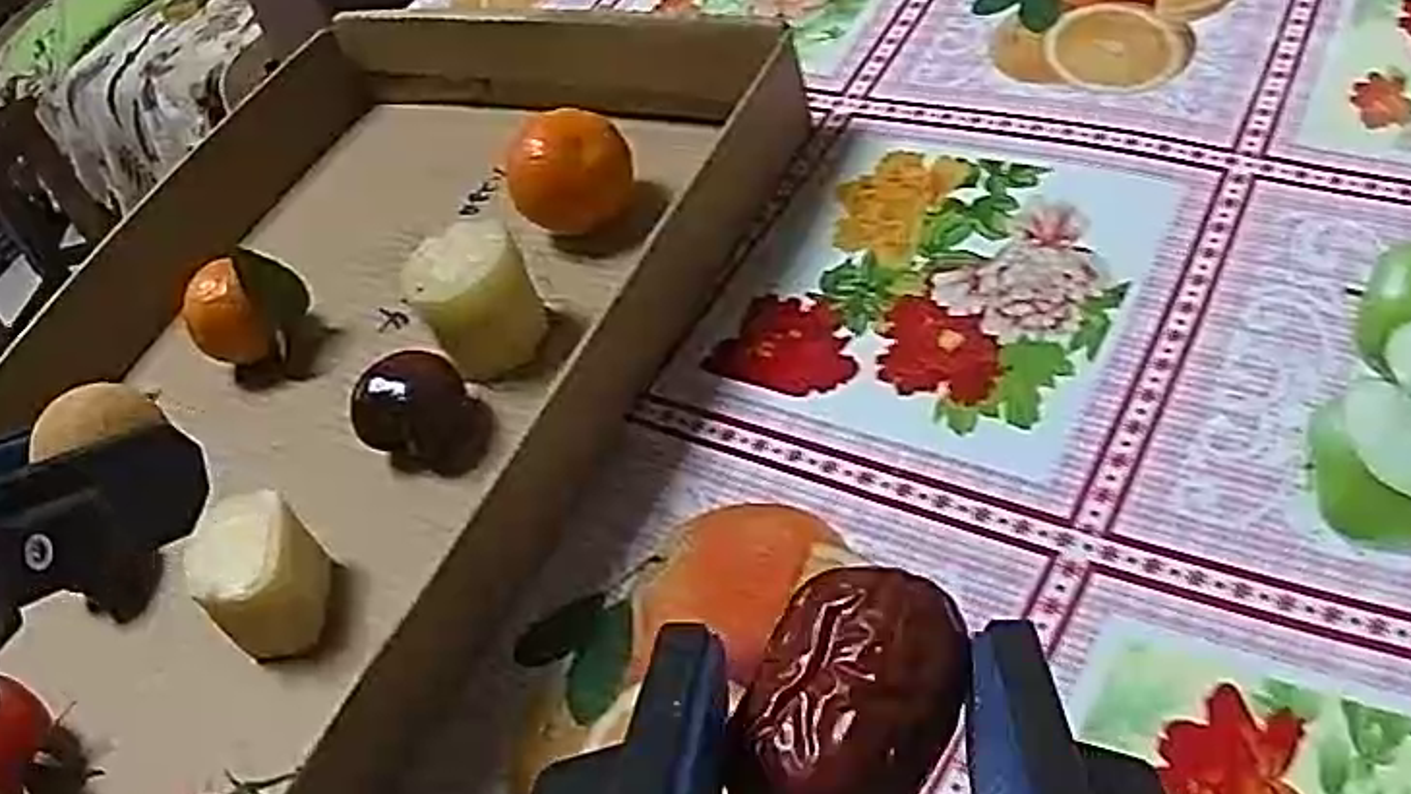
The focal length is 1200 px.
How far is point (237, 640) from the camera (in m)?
0.251
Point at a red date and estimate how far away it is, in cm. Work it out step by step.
Pixel: (850, 711)
Endpoints: (757, 656), (939, 768)
Size in pixels = √((939 − 757)² + (768 − 656)²) = 214 px
Actual size ≈ 2.1 cm
Distance from the camera = focal length × actual size / size in pixels = 1200 × 2.1 / 214 = 11.8 cm
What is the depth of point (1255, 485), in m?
0.237
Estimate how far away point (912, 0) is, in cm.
38.6
